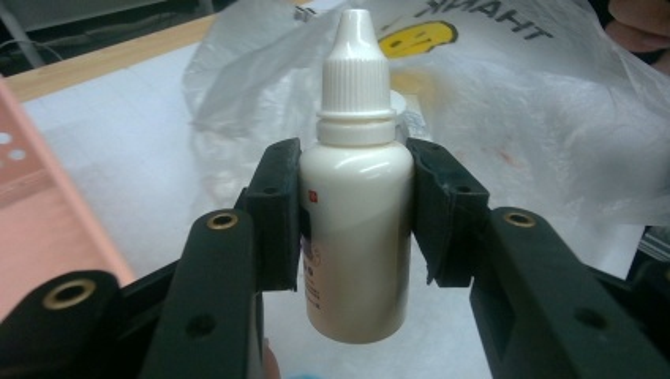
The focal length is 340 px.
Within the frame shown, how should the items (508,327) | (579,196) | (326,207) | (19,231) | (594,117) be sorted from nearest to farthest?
(508,327) < (326,207) < (19,231) < (579,196) < (594,117)

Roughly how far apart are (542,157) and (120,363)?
0.36 meters

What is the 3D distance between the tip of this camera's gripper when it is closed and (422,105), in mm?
284

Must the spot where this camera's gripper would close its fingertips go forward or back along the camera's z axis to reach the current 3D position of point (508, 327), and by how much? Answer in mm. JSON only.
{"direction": "back", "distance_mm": 45}

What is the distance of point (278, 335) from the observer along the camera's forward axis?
20.9 cm

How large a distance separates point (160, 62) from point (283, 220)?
15.53 inches

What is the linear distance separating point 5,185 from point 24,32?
1.46 meters

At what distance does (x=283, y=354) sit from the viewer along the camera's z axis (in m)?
0.20

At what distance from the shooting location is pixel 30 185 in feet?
0.87

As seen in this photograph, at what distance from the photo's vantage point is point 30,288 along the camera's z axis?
214 mm

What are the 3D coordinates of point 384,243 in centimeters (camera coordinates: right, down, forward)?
(1.4, 1.5, 9.7)

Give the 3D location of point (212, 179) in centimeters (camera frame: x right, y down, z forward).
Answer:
(-10.1, -0.9, 28.3)

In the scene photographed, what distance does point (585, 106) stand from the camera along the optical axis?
0.34 meters

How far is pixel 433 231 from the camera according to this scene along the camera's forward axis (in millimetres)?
86

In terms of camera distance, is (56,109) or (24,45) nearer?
(56,109)

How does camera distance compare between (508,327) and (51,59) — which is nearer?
(508,327)

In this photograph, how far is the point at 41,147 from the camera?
18.3cm

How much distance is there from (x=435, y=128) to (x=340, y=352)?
0.757ft

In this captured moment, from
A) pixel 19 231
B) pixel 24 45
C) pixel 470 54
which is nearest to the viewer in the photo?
pixel 19 231

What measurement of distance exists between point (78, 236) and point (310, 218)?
0.740 ft

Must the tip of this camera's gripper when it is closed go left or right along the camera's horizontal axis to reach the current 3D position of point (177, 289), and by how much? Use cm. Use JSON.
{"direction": "left", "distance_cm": 3.1}

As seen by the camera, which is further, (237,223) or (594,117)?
(594,117)

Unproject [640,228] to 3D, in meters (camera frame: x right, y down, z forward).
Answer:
(0.249, 0.031, 0.278)

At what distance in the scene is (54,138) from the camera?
30.3cm

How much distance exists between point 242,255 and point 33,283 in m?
0.23

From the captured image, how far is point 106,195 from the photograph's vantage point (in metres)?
0.27

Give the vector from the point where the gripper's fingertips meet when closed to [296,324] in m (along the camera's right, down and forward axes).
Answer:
(-0.029, 0.089, 0.106)
